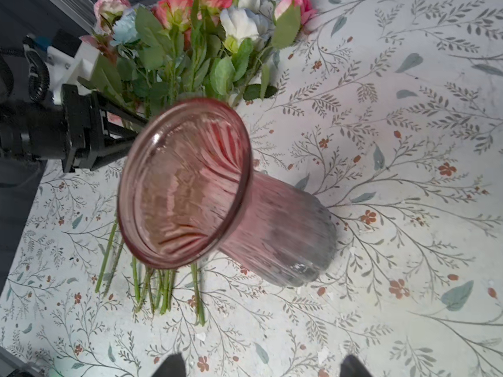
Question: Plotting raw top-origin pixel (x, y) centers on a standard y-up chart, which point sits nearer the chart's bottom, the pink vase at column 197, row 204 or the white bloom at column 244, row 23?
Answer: the white bloom

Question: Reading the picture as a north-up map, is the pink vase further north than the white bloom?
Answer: no

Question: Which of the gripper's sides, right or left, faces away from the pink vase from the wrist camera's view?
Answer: right

